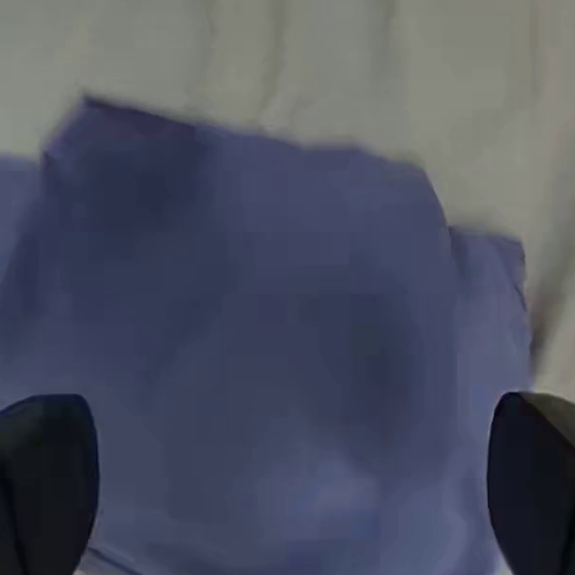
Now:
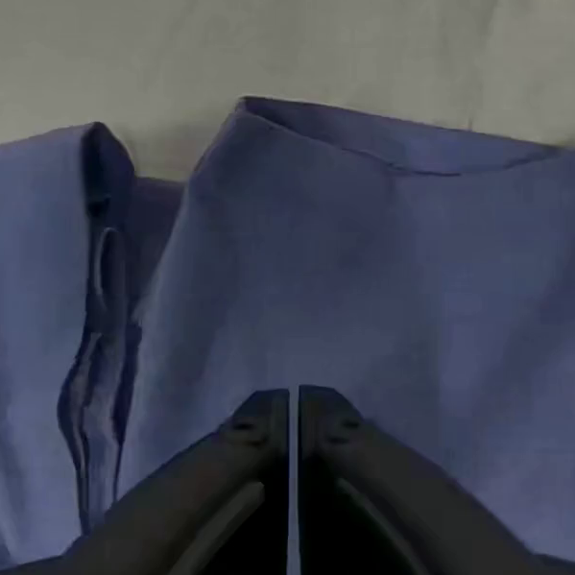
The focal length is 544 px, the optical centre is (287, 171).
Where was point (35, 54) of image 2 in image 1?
out of view
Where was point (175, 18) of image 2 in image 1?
out of view
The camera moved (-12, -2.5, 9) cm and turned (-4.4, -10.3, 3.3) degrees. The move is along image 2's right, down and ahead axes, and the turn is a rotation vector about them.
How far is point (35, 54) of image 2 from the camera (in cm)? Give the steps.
Match in image 1: out of view, so can't triangulate
Depth ≈ 23.1 cm
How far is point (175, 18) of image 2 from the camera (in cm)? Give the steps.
Match in image 1: out of view, so can't triangulate
Depth ≈ 22.1 cm
